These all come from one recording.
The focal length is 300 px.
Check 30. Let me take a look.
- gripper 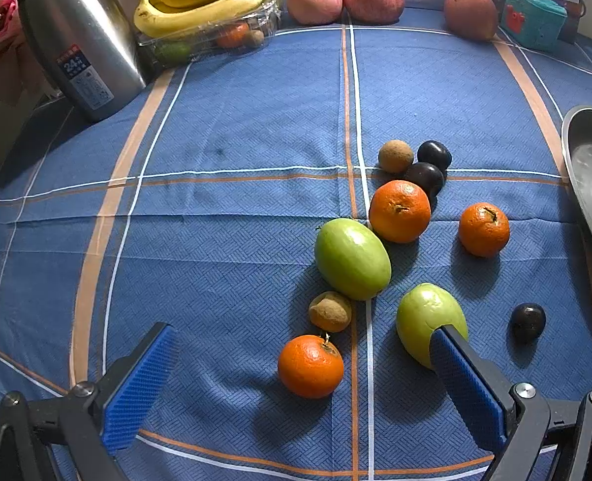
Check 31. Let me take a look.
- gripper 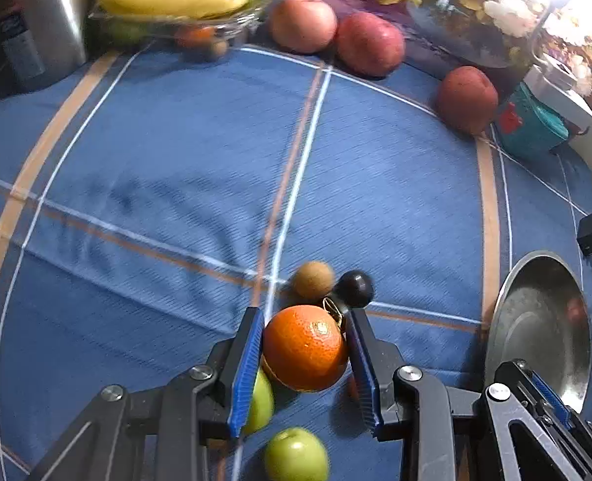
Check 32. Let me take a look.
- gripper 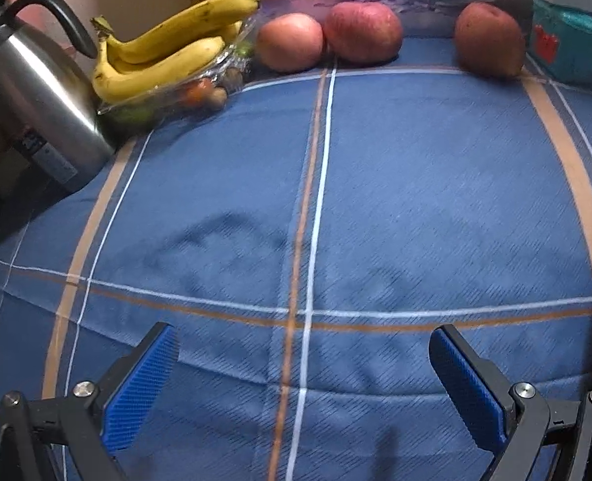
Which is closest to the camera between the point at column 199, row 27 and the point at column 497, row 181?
the point at column 497, row 181
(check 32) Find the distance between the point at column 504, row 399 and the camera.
6.0 centimeters
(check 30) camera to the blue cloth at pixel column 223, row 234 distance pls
21.6 centimeters
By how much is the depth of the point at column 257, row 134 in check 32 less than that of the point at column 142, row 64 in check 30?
6.3 centimeters
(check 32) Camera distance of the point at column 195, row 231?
21.5 centimeters
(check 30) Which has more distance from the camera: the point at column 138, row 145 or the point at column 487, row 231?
the point at column 138, row 145
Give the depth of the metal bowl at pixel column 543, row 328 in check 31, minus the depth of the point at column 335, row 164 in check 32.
3.7 centimeters
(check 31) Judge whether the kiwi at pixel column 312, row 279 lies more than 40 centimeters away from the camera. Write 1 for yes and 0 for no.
0
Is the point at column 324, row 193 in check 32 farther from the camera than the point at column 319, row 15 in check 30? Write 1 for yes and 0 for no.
0
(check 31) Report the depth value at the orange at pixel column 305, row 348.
9.8 centimeters
